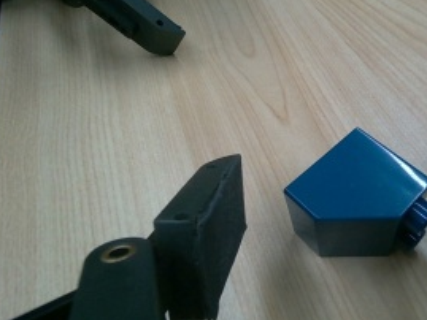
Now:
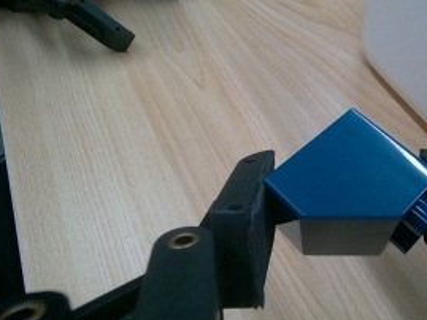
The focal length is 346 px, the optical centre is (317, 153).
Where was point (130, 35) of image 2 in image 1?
[179, 32]
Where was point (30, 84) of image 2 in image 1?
[36, 104]
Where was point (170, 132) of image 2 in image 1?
hidden
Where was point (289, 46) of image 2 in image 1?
[421, 54]
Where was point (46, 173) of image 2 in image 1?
[25, 273]
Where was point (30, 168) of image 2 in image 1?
[3, 260]
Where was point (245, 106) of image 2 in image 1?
hidden
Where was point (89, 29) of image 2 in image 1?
[118, 22]
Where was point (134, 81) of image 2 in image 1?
[179, 105]
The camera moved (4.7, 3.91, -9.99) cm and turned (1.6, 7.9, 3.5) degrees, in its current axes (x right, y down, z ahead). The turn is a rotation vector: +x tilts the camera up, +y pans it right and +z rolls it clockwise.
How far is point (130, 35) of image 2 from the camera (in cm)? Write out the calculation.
Match in image 1: (179, 32)
Lens distortion: small
Corrected for the turn = (179, 32) rotated by (-1.6, -7.9, -3.5) degrees = (114, 45)
Shift in x = 114 - 130 = -16 px
Pixels from centre = 114 - 317 = -203 px
Depth = (focal length · move right - pixels from centre · move ahead) / shift = (346 · 4.7 - (-203) · (-9.99)) / (-16) = (1626.2 - 2027.97) / (-16) = -401.77 / (-16) = 25.1 cm
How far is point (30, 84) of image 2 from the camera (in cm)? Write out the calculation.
Match in image 1: (36, 104)
Lens distortion: small
Corrected for the turn = (36, 104) rotated by (-1.6, -7.9, -3.5) degrees = (-55, 129)
Shift in x = -55 - 30 = -85 px
Pixels from centre = -55 - 317 = -372 px
Depth = (focal length · move right - pixels from centre · move ahead) / shift = (346 · 4.7 - (-372) · (-9.99)) / (-85) = (1626.2 - 3716.28) / (-85) = -2090.08 / (-85) = 24.6 cm
